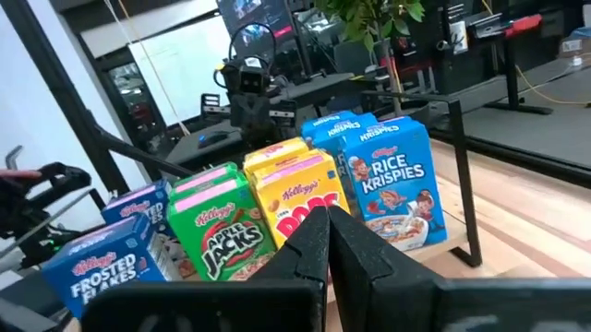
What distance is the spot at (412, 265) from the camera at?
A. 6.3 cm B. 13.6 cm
A

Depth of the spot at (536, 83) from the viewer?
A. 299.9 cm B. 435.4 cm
A

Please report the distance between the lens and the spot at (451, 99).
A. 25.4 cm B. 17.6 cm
A

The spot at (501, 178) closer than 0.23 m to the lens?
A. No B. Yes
A

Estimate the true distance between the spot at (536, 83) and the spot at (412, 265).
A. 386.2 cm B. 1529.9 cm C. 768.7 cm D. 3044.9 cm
A

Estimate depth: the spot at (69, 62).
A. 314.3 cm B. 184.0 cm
A

